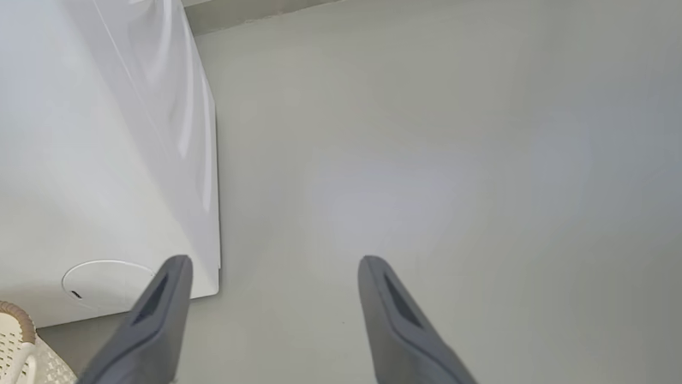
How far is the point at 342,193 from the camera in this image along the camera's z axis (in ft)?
1.941

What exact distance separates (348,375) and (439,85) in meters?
0.490

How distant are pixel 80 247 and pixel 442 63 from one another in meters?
0.639

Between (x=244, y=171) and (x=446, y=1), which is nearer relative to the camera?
(x=244, y=171)

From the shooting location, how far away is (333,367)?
433 mm

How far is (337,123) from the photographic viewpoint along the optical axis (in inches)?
27.19

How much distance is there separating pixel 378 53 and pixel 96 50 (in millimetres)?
623

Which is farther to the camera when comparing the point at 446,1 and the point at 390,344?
the point at 446,1

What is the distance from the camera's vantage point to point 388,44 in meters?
0.832

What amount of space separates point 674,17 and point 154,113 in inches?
34.16

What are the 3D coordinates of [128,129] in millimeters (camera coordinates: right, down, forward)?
(-154, -46, 289)

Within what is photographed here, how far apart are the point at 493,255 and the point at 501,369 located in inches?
5.10

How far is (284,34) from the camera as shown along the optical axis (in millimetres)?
899

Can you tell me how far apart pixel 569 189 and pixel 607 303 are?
15.3 cm

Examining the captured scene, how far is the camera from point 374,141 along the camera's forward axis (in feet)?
2.149

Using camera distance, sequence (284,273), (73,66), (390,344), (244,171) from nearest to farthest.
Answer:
(390,344)
(73,66)
(284,273)
(244,171)

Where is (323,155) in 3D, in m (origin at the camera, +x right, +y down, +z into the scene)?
(-0.028, -0.054, 0.643)

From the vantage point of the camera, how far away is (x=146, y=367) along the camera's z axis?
6.8 cm

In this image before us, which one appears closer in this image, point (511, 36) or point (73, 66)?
point (73, 66)

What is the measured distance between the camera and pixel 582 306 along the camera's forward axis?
0.466 m

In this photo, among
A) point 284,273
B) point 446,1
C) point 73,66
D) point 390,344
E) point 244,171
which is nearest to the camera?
point 390,344

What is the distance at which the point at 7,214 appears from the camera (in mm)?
312

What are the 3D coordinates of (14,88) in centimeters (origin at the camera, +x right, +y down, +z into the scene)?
(-20.8, -6.7, 23.9)
